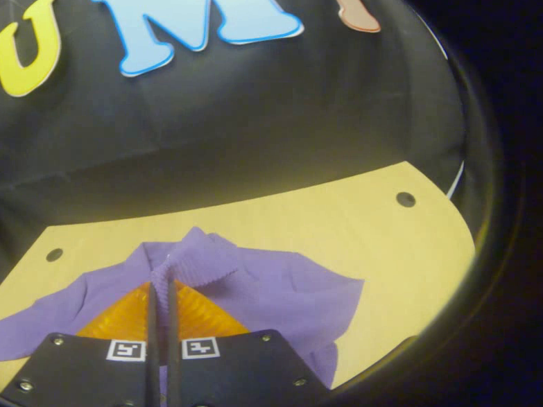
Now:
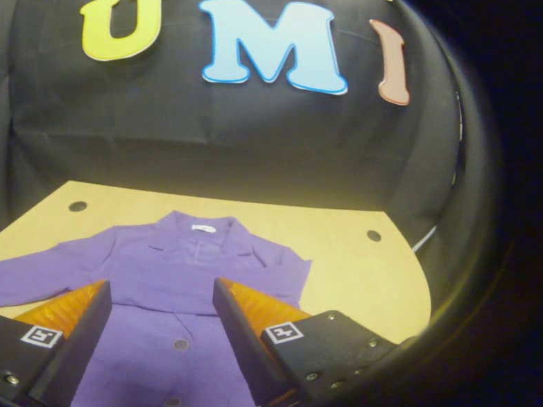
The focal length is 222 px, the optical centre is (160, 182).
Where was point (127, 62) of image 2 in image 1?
[47, 88]
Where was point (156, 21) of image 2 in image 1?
[54, 34]
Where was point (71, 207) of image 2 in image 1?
[48, 257]
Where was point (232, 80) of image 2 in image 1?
[156, 64]
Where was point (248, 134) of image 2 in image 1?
[203, 122]
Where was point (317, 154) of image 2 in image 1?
[301, 119]
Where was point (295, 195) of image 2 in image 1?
[292, 177]
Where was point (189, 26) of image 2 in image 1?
[90, 24]
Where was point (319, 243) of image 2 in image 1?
[338, 234]
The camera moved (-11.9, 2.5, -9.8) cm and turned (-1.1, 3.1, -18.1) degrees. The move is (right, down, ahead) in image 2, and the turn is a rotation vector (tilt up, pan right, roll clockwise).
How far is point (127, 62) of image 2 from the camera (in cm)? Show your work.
In image 1: (47, 88)
Lens distortion: too large to triangulate
Depth ~ 53.4 cm
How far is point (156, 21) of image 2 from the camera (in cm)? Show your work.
In image 1: (54, 34)
Lens distortion: too large to triangulate
Depth ~ 45.5 cm
